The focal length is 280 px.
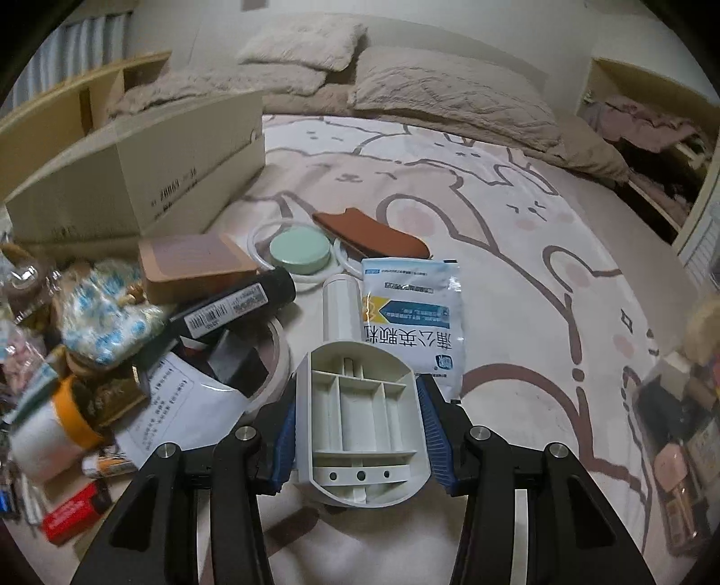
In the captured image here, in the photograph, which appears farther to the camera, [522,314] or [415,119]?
[415,119]

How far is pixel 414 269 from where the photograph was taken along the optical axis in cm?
18.2

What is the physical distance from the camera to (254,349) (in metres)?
0.141

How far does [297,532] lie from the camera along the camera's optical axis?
0.093 metres

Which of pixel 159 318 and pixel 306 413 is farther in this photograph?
pixel 159 318

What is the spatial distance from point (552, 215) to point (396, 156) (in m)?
0.279

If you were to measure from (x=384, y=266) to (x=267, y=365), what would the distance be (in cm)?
9.7

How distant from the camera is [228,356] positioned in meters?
0.130

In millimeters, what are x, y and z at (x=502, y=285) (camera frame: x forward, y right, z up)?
(224, 124, 22)

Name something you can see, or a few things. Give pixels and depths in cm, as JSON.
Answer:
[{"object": "white cylinder", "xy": [342, 311], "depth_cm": 13.0}, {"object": "blue-white sachet", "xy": [412, 324], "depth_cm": 16.6}, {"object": "black tube", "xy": [234, 306], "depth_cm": 14.4}, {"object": "green tin", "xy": [299, 254], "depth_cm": 20.8}]

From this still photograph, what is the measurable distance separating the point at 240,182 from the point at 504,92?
849 millimetres

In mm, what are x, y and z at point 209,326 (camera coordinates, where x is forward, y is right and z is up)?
(133, -82, -9)

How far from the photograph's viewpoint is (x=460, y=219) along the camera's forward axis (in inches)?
11.64

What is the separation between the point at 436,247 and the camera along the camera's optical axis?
0.827 feet

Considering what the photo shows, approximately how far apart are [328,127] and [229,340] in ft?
1.831

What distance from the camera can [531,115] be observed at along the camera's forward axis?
1.906ft

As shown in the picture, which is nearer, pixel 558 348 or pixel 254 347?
pixel 254 347

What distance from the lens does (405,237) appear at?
0.224m
